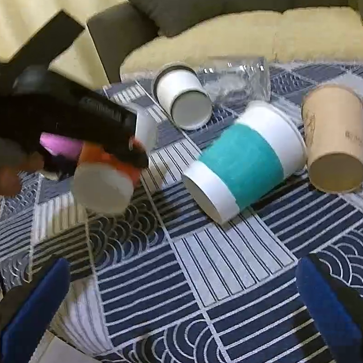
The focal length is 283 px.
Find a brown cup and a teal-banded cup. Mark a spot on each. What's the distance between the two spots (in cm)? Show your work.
Brown cup: at (336, 141), depth ≈ 19.6 cm
Teal-banded cup: at (244, 164), depth ≈ 20.8 cm
Gap in the image plane ≈ 7.7 cm
Depth gap = 20.8 − 19.6 = 1.2 cm
Distance = √(gap in the image plane² + depth gap²) = √(7.7² + 1.2²) = 7.8 cm
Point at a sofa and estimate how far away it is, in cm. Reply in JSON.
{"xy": [281, 27], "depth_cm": 79.7}
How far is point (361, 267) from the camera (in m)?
0.162
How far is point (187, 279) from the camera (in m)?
0.204
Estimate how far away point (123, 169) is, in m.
0.231
